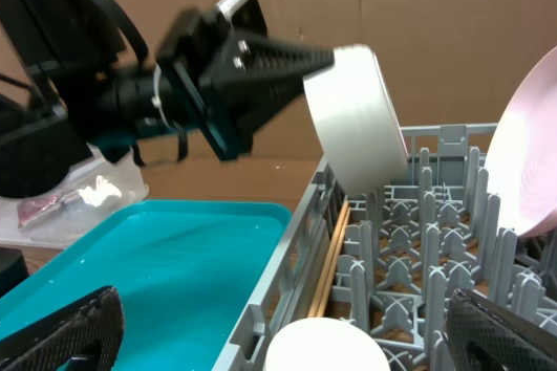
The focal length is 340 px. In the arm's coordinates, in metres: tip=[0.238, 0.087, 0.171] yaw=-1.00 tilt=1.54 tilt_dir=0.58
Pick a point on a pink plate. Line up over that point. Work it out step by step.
Pink plate: pixel (555, 140)
Spot straight below the gripper: below the image
Gap right in the image ≈ 0.237 m
Gap up in the image ≈ 0.223 m
Image right, in the arm's axes = (cos(yaw), sin(yaw)) = (cos(-1.00), sin(-1.00)) = (0.540, -0.841)
Image up, in the arm's axes = (-sin(yaw), cos(yaw)) = (0.841, 0.540)
Move = gap right × image right + gap up × image up = 0.237 × (0.540, -0.841) + 0.223 × (0.841, 0.540) = (0.316, -0.079) m
New position = tip + move = (0.238, 0.087) + (0.316, -0.079) = (0.554, 0.008) m
Distance to move = √(0.316² + (-0.079)²) = 0.326 m
Already lined up (within 0.02 m)? 0.326 ≥ 0.02, so no
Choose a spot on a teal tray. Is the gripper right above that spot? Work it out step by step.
Teal tray: pixel (179, 252)
Spot straight below the gripper: below the image
Gap right in the image ≈ -0.167 m
Gap up in the image ≈ 0.287 m
Image right, in the arm's axes = (cos(yaw), sin(yaw)) = (cos(-1.00), sin(-1.00)) = (0.540, -0.841)
Image up, in the arm's axes = (-sin(yaw), cos(yaw)) = (0.841, 0.540)
Move = gap right × image right + gap up × image up = -0.167 × (0.540, -0.841) + 0.287 × (0.841, 0.540) = (0.151, 0.295) m
New position = tip + move = (0.238, 0.087) + (0.151, 0.295) = (0.389, 0.382) m
Distance to move = √(0.151² + 0.295²) = 0.331 m
Lined up (within 0.02 m)? 0.331 ≥ 0.02, so no
